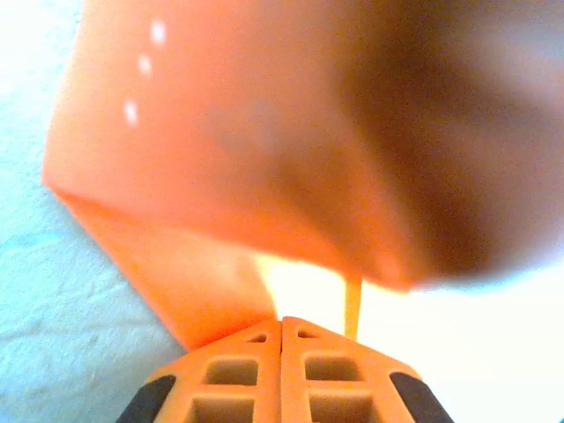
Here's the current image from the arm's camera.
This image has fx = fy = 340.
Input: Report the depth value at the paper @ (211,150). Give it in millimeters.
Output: 82
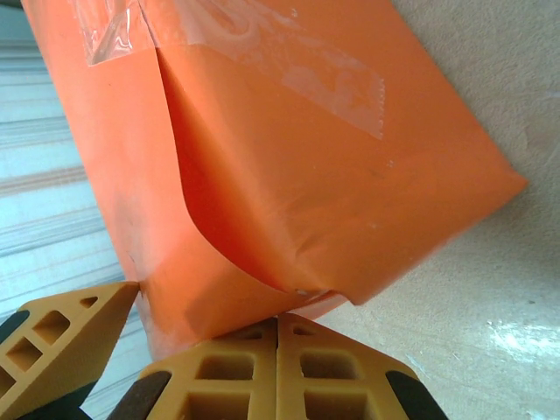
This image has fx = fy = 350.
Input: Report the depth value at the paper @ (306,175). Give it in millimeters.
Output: 60
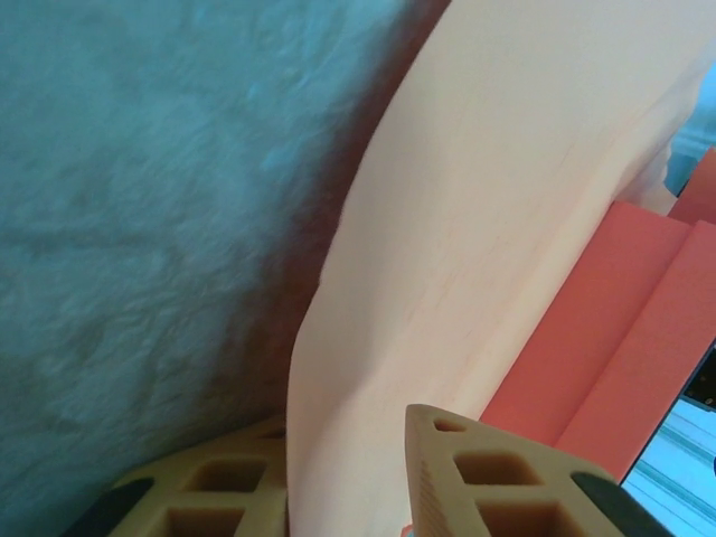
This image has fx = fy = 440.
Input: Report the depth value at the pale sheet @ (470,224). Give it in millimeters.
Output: 114
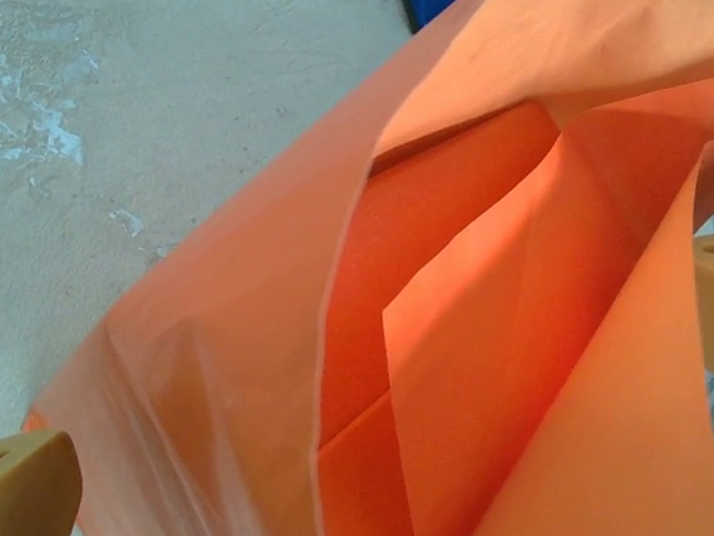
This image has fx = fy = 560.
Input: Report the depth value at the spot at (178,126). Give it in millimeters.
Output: 264
